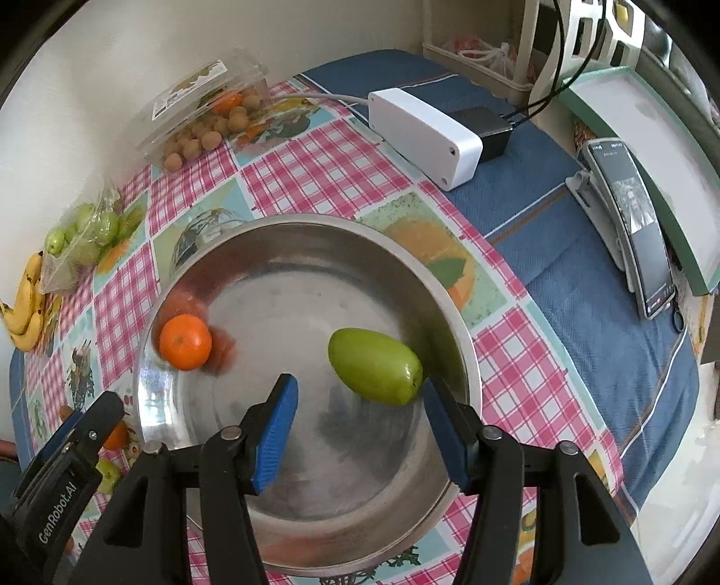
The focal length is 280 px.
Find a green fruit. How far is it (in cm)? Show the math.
Location: (373, 364)
Opposite edges: (362, 396), (385, 335)
Apparent span = √((385 − 362)² + (396 − 335)²) = 65 px
Real span ≈ 3.5 cm
Distance from the camera = focal length × real span / apparent span = 280 × 3.5 / 65 = 15.1 cm
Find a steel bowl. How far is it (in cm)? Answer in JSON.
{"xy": [361, 486], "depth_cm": 14.5}
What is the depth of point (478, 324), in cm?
16.6
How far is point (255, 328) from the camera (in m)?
0.186
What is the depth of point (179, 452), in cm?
6.4
